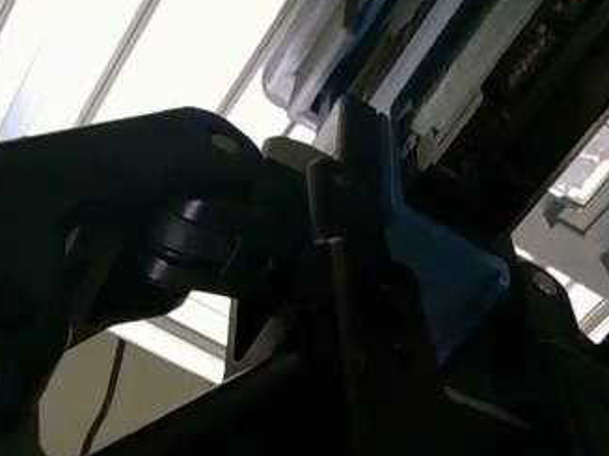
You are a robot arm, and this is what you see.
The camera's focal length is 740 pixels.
What's the camera's distance to the point at (466, 343)?
Answer:
4.7 inches
Measure the point at (291, 164) to the point at (479, 116), straight line.
Answer:
1.4 inches
Is the point at (153, 369) nearer to the point the photo was taken from than the point at (401, 306)? Yes or no?
Answer:
no
Find the depth of the point at (546, 354).
Answer:
3.8 inches
